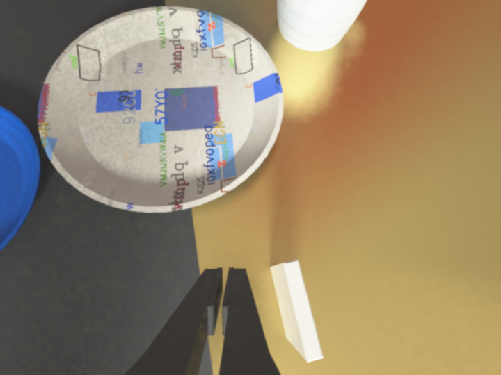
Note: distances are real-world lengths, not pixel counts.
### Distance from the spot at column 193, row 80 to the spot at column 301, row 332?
229 mm

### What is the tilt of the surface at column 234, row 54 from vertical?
58 deg

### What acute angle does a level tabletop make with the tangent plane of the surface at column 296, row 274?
1 deg

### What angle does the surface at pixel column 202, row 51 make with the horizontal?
0 deg

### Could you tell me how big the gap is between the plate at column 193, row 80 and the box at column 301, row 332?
66 mm

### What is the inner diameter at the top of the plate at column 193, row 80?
200 mm

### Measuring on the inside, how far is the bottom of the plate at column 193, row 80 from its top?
14 mm

